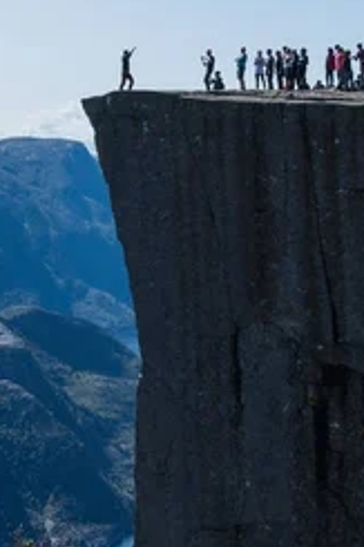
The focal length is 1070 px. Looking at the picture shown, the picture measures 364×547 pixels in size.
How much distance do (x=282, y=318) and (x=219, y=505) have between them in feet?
19.7

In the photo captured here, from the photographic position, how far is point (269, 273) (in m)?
30.3

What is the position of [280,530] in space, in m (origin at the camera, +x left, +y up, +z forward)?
(-2.72, -7.02, 30.56)

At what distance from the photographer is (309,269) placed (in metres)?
29.4

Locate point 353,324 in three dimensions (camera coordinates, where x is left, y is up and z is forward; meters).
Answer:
(-4.57, -1.34, 28.72)

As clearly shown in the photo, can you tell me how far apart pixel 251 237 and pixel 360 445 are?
6360 mm

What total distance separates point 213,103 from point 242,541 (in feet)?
40.8

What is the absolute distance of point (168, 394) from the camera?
33.0 meters

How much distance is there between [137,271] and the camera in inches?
1313

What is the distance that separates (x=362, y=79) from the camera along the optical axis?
38.5 meters

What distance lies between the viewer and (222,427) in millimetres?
31870

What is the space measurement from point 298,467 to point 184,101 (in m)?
10.9

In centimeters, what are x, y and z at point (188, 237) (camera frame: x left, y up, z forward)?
(-20, 107, 3177)

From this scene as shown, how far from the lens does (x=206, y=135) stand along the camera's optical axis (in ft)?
101

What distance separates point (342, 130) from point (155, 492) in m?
12.8

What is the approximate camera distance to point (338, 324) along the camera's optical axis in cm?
2905

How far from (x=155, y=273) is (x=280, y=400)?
557cm

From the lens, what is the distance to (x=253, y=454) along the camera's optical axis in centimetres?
3098
